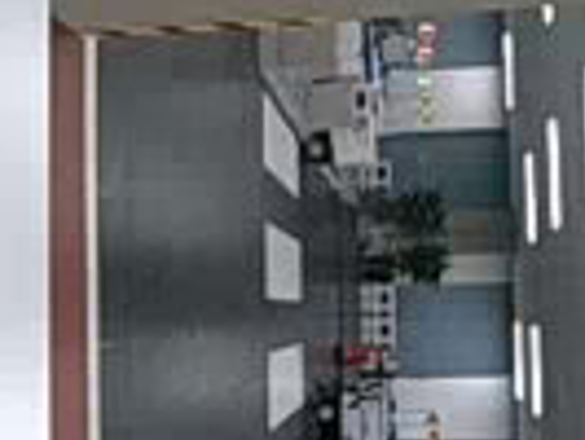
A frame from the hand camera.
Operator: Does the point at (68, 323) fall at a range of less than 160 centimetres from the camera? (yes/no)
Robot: no
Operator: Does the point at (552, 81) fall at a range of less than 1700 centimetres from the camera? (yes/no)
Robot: yes
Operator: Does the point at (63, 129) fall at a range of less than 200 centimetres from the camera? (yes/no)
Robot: no
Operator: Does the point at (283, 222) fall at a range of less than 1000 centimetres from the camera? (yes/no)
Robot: yes
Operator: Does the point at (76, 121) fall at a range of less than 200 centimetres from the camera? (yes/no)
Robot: no
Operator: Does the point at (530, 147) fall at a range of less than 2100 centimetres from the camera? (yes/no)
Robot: yes
